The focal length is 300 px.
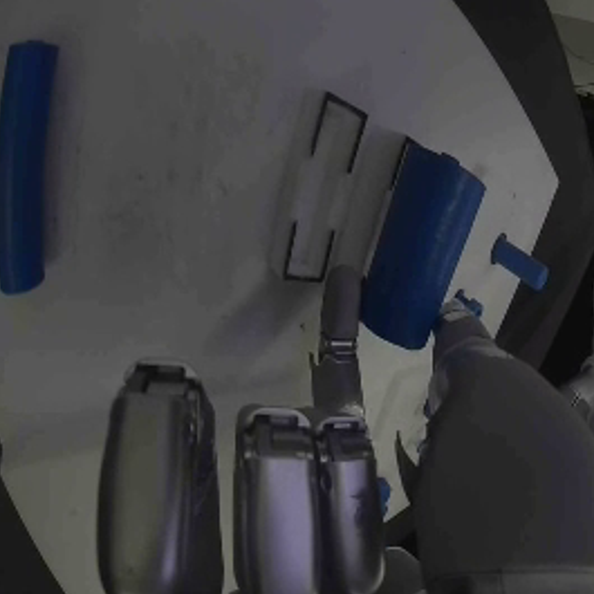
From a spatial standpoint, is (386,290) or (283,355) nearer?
(386,290)

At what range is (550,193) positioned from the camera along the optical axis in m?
0.228

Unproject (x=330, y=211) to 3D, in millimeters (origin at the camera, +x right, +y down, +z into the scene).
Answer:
(12, -27, 118)

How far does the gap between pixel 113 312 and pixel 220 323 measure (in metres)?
0.043

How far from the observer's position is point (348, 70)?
0.363ft

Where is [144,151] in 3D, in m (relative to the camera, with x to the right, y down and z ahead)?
(-0.050, -0.038, 0.091)

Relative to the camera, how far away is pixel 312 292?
5.62 inches

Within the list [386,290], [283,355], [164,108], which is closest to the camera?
[164,108]

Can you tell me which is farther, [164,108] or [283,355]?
[283,355]

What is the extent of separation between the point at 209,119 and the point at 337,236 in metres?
0.059

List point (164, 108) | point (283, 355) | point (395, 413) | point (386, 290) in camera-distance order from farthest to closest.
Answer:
point (395, 413), point (283, 355), point (386, 290), point (164, 108)

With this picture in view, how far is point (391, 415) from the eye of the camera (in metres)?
0.217

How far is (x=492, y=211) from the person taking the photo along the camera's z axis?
0.597ft

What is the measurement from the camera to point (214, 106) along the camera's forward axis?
0.096m

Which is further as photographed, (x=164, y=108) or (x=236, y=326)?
(x=236, y=326)

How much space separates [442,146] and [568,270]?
0.409 m

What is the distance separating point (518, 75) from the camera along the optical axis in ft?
0.500

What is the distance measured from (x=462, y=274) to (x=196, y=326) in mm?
167

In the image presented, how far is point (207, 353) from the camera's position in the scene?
127 millimetres

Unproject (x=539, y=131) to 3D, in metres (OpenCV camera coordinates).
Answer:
(0.183, -0.122, 0.185)

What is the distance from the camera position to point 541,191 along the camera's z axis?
0.216 m

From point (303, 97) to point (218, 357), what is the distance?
89 mm

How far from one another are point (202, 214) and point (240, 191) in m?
0.015
